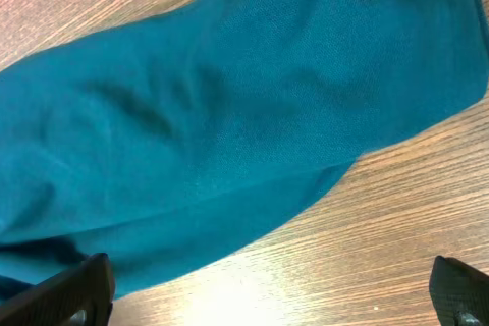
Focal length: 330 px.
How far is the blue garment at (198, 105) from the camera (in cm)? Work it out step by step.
Physical span: about 16.0 cm
Edges: (163, 15), (252, 240)
Apparent span = sqrt((252 - 163)^2 + (240 - 15)^2) = 242 px
Depth = focal length * physical span / apparent span = 330 * 16.0 / 242 = 21.8 cm
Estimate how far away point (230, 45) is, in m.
0.20
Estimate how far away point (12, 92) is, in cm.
24.0
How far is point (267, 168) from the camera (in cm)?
20.8
